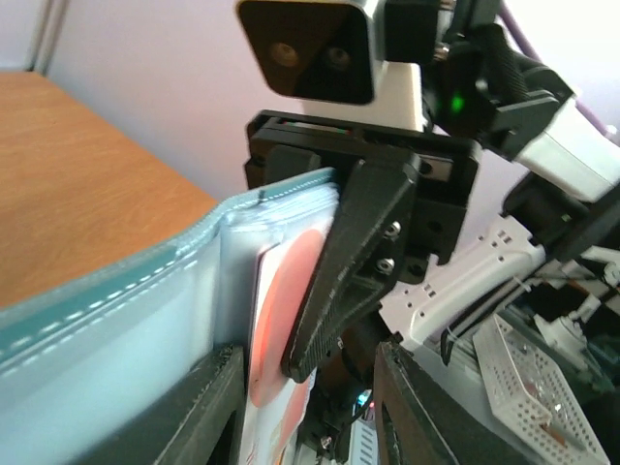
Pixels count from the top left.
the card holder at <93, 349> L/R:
left
